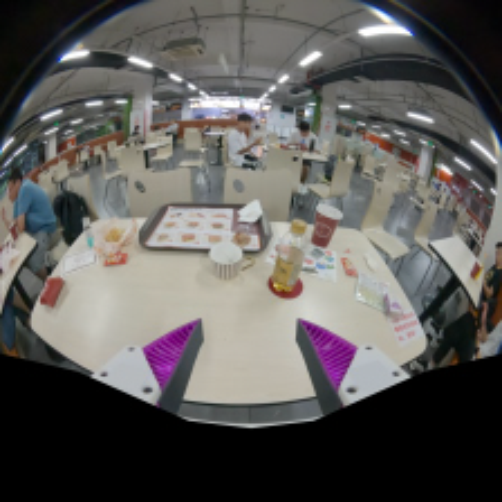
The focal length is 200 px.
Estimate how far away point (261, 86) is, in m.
5.450
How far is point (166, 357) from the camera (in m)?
0.088
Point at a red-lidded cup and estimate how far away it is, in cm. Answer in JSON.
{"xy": [328, 218], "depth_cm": 55.4}
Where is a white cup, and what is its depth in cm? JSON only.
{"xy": [227, 258], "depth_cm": 45.7}
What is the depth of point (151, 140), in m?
3.913
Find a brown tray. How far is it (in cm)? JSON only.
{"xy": [263, 227], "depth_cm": 63.8}
